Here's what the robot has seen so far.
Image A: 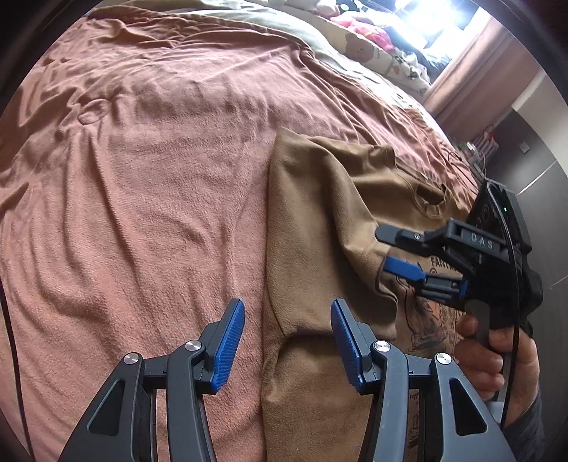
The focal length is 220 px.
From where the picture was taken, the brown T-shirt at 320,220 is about 20.2cm away.
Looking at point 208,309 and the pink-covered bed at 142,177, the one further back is the pink-covered bed at 142,177.
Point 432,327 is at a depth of 20.2cm.
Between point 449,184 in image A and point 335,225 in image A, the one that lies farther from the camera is point 449,184 in image A.
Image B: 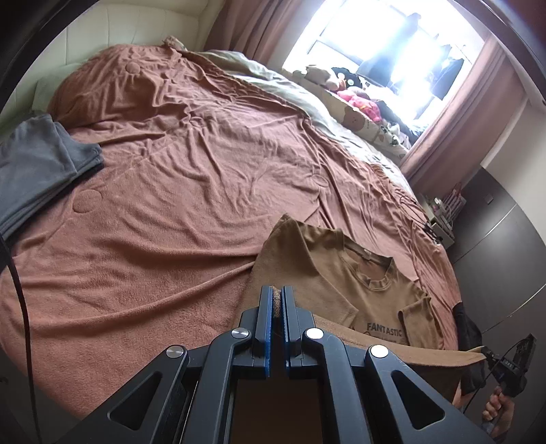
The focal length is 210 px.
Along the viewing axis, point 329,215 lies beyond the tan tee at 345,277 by 11.9cm.
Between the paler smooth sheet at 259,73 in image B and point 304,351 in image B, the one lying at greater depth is the paler smooth sheet at 259,73 in image B.
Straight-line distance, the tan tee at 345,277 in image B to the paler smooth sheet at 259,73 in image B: 110.3cm.
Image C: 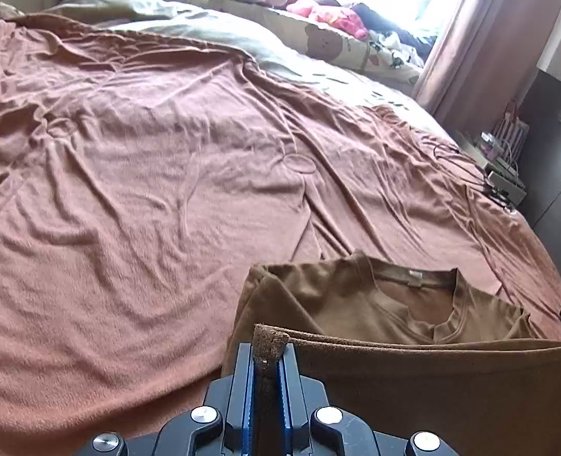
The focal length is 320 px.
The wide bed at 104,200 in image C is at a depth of 32.5cm.
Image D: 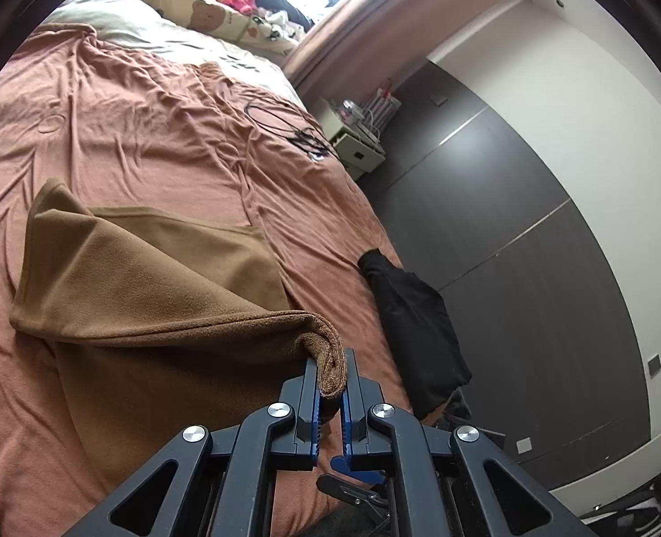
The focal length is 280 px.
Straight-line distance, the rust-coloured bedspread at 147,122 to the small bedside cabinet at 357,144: 123.2cm.
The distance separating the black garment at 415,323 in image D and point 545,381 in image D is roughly 108.2cm.
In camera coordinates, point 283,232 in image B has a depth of 32.0cm.
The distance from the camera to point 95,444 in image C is 5.3cm.
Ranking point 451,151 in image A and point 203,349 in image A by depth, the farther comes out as point 451,151 in image A.
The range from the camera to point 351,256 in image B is 42.5cm.
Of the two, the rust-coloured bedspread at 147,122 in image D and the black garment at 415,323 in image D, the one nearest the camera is the rust-coloured bedspread.
